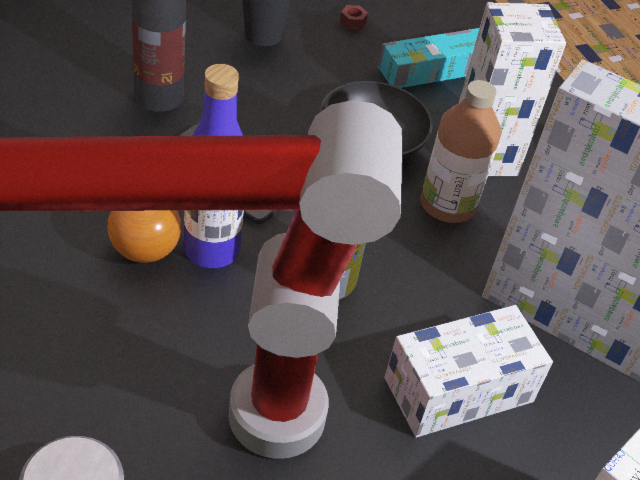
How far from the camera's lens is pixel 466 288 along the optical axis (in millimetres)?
1072

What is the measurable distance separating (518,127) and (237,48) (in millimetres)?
390

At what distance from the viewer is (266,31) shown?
129.5 cm

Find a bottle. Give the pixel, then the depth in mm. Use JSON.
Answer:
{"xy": [462, 156], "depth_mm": 1064}

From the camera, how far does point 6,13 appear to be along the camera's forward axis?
1.299 m

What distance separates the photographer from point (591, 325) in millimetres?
1004

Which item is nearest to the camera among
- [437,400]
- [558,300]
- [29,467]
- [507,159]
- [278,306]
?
[278,306]

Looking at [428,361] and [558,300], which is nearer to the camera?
[428,361]

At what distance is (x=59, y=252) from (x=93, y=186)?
37.3 centimetres

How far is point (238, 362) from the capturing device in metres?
0.974

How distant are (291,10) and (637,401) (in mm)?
703

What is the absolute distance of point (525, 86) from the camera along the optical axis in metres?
1.098

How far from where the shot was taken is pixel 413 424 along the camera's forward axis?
93.7cm

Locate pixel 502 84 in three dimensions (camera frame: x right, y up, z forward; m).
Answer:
(0.198, 0.169, 1.092)

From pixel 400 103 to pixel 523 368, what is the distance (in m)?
0.430

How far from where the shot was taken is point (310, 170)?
2.215 ft

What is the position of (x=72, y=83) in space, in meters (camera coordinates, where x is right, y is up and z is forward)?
(-0.300, 0.190, 1.222)
